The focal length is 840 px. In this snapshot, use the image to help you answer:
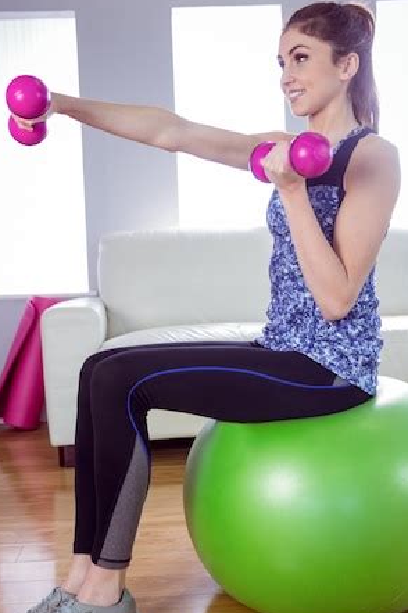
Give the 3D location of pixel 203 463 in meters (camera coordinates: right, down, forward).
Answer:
(0.00, 0.32, 1.67)

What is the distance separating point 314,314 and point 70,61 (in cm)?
269

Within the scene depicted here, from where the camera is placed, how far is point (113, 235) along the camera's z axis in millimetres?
3628

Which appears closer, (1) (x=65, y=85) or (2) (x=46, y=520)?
(2) (x=46, y=520)

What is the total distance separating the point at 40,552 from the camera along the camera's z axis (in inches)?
84.2

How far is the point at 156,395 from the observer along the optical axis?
5.11 ft

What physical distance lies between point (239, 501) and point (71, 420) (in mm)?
1526

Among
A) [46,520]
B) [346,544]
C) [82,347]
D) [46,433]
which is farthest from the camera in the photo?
[46,433]

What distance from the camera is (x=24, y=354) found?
368cm

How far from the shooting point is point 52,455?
3218 millimetres

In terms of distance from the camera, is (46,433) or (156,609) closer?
(156,609)

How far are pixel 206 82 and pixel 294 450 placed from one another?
2676mm

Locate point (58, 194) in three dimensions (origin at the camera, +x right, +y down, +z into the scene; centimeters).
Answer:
(-67, -52, 389)

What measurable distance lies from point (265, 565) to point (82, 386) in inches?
19.4

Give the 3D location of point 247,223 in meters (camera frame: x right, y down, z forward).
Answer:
(0.20, -0.38, 3.86)

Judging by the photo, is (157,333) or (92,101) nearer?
(92,101)

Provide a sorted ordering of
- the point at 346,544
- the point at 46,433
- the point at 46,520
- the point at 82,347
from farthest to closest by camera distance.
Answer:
the point at 46,433 > the point at 82,347 > the point at 46,520 > the point at 346,544

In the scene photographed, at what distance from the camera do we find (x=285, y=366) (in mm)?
1553

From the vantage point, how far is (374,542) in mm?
1509

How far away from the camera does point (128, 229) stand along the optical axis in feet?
12.8

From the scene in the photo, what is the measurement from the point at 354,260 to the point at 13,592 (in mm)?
1082

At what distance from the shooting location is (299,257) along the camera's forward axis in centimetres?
145

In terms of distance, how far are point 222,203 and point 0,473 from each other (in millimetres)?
1660
